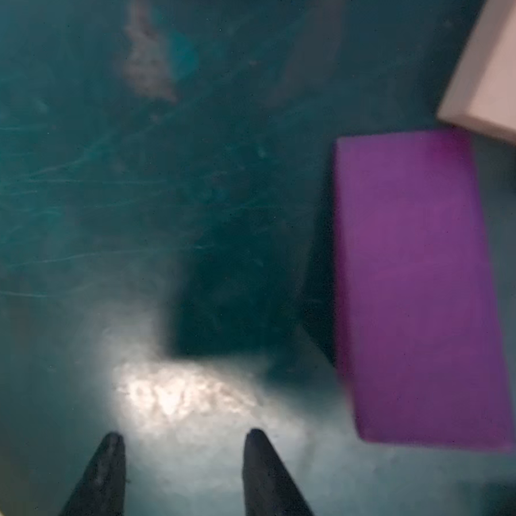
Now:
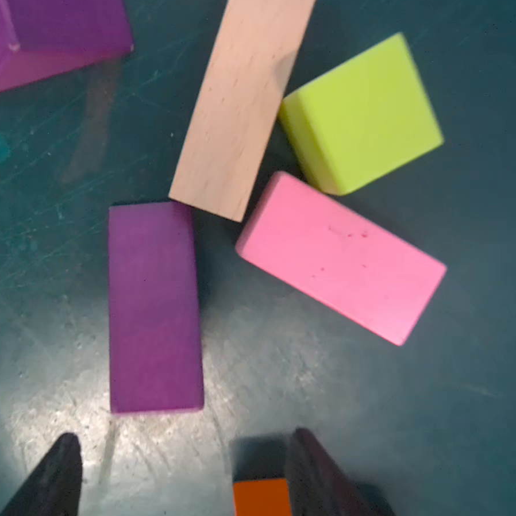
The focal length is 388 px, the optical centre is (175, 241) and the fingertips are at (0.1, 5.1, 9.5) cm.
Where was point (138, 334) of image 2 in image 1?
[395, 324]
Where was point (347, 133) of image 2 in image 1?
out of view
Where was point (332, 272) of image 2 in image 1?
out of view
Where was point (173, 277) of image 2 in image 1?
[448, 243]
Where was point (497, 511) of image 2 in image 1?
out of view
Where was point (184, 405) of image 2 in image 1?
[483, 440]
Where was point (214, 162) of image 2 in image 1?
out of view
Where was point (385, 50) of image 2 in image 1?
out of view
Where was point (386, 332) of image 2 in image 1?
out of view
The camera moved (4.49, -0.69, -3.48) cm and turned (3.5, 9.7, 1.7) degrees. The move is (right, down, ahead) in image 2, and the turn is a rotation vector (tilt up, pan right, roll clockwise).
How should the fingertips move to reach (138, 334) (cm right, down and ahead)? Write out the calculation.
In image 1: (395, 324)
Lens distortion: small
With the camera's turn undone = (395, 324) rotated by (-3.5, -9.7, -1.7) degrees = (320, 337)
Disparity in x = 320 - 138 = 182 px
Pixels from centre = 320 - 175 = 145 px
Depth = (focal length * move right - pixels from centre * move ahead) / disparity = (388 * 4.49 - 145 * (-3.48)) / 182 = (1742.12 - (-504.6)) / 182 = 2246.72 / 182 = 12.3 cm
Right of the camera ~ -1.2 cm
Down from the camera ~ 2.8 cm
Offset = (right, down, depth) - fingertips = (-1.2, 2.8, 12.3) - (0.1, 5.1, 9.5) = (-1.3, -2.3, 2.8) cm
Between the fingers? no
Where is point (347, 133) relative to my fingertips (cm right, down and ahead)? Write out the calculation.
In image 1: out of view, so can't triangulate
Estimated depth ~ 10.3 cm
Right of the camera ~ 4.6 cm
Down from the camera ~ -2.7 cm
Offset = (right, down, depth) - fingertips = (4.6, -2.7, 10.3) - (0.1, 5.1, 9.5) = (4.5, -7.8, 0.8) cm
Between the fingers? no
